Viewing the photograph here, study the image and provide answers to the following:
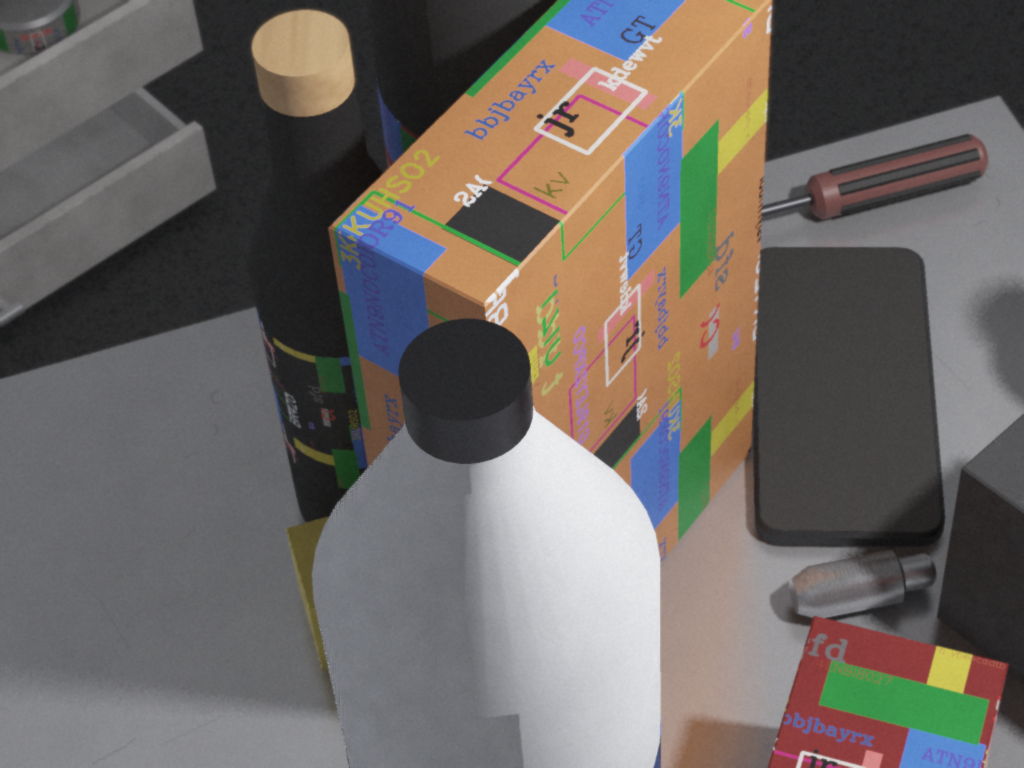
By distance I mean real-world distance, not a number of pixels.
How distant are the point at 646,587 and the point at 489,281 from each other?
0.115 metres

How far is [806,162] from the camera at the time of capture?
38.83 inches

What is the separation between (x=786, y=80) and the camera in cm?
218.1

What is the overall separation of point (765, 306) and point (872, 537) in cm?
11.8

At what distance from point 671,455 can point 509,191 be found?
182 mm

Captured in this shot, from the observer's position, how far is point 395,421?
0.715 m

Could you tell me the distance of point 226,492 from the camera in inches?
35.07

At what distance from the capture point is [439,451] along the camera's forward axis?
521 mm

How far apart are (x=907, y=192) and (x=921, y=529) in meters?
0.171

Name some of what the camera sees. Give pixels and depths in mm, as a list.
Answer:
- bottle (489, 581): 539 mm
- screwdriver (889, 178): 953 mm

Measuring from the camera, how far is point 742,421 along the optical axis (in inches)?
34.07

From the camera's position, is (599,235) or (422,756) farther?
(599,235)

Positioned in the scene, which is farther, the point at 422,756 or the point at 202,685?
the point at 202,685

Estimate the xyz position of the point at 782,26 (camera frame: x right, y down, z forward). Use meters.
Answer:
(0.262, -0.347, 2.229)

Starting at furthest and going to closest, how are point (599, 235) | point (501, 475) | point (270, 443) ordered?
point (270, 443) → point (599, 235) → point (501, 475)

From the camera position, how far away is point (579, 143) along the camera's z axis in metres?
0.674

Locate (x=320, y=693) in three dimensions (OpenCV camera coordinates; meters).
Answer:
(-0.069, 0.112, 0.831)

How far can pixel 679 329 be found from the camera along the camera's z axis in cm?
76.9
